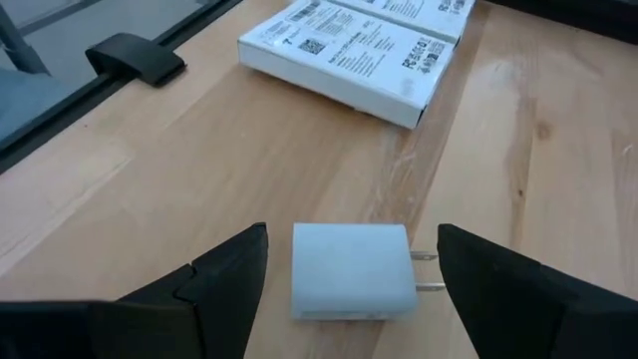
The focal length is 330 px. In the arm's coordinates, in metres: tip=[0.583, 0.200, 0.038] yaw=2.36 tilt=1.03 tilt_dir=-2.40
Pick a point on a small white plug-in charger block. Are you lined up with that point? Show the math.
Small white plug-in charger block: pixel (355, 269)
Where the gripper would land if lowered straight down: (346, 252)
Error right in the picture ≈ 0.003 m
Error up in the picture ≈ -0.006 m
Picture right, in the arm's axes = (cos(yaw), sin(yaw)) = (cos(2.36), sin(2.36)) = (-0.710, 0.704)
Picture up, in the arm's axes = (-sin(yaw), cos(yaw)) = (-0.704, -0.710)
Move = error right × picture right + error up × picture up = 0.003 × (-0.710, 0.704) + (-0.006) × (-0.704, -0.710) = (0.002, 0.006) m
New position = tip + move = (0.583, 0.200) + (0.002, 0.006) = (0.585, 0.206) m
Length of the move = √(0.002² + 0.006²) = 0.006 m
Lined up (within 0.02 m)? 0.006 < 0.02, so yes
